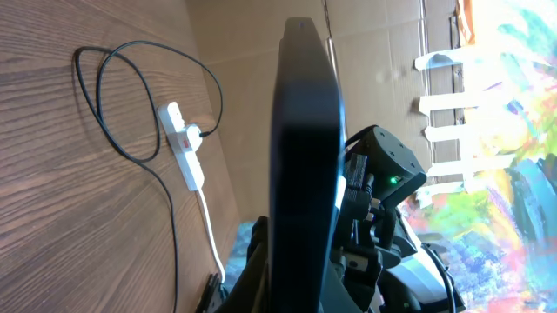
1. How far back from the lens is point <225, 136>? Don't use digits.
one hundred three centimetres
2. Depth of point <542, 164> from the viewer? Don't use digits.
one hundred four centimetres
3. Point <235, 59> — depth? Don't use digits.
ninety-six centimetres
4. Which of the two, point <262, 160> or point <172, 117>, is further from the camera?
point <262, 160>
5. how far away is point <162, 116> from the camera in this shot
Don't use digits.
fifty-eight centimetres
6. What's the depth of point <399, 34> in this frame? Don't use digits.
ninety-three centimetres
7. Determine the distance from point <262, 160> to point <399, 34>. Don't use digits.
sixty-three centimetres
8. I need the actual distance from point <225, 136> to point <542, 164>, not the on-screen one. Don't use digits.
one hundred seventeen centimetres
